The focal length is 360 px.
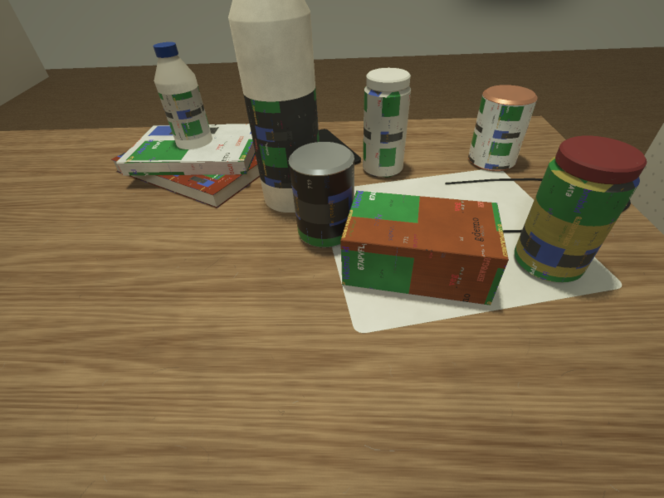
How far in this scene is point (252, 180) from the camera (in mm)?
578

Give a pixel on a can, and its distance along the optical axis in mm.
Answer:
[501, 126], 521 mm

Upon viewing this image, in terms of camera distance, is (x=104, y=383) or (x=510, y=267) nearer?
(x=104, y=383)

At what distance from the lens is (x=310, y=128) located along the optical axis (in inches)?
17.54

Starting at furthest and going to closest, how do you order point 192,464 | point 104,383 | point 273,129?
point 273,129
point 104,383
point 192,464

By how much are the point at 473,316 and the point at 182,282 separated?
1.059ft

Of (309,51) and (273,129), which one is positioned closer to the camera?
(309,51)

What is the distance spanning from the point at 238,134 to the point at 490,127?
39.9 cm

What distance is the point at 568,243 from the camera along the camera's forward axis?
0.353 meters

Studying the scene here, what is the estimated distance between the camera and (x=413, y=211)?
1.278 feet

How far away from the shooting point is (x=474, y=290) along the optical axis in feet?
1.197

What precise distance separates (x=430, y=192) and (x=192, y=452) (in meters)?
0.432

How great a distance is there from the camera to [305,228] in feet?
1.433

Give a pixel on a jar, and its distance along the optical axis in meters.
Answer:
(578, 206), 0.327 meters

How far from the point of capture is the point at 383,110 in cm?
49.4

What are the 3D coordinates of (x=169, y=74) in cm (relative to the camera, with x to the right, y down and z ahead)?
(-22.6, -24.4, 50.2)

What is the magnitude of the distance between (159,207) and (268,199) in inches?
6.58

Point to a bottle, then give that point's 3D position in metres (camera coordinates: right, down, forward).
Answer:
(181, 99), at (-0.218, -0.217, 0.520)

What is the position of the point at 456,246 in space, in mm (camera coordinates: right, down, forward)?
(119, -2, 344)

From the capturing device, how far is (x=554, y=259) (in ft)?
1.215
